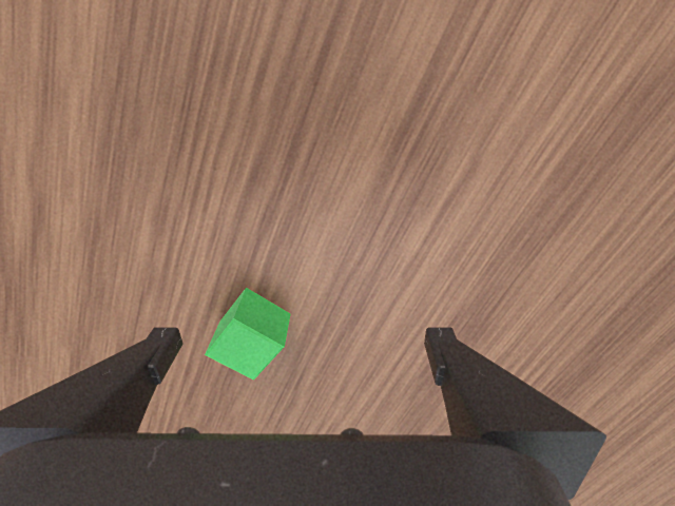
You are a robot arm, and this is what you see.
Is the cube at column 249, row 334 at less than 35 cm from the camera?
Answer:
Yes
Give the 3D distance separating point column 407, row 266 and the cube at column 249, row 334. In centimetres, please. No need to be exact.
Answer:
Just about 10 cm.
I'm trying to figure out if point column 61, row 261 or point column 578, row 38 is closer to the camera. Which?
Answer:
point column 578, row 38
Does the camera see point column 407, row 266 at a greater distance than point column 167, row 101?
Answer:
Yes
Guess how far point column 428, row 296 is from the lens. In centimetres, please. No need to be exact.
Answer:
Point column 428, row 296 sits about 22 cm away.
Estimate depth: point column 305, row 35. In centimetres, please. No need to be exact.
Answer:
The depth is 15 cm.
